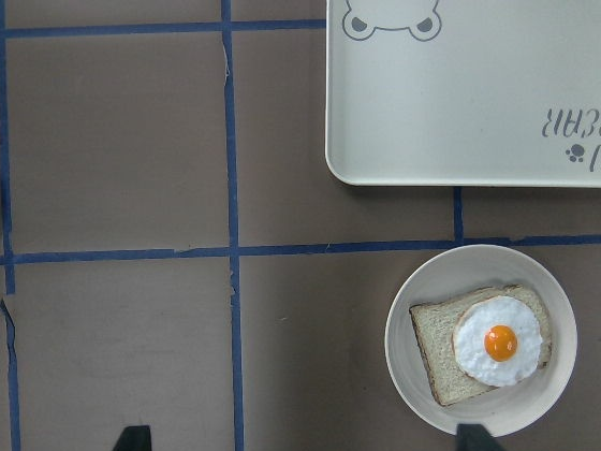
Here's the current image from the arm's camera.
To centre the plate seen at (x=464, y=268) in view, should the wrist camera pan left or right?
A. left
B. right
B
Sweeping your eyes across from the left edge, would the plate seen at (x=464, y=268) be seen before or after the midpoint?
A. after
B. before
A
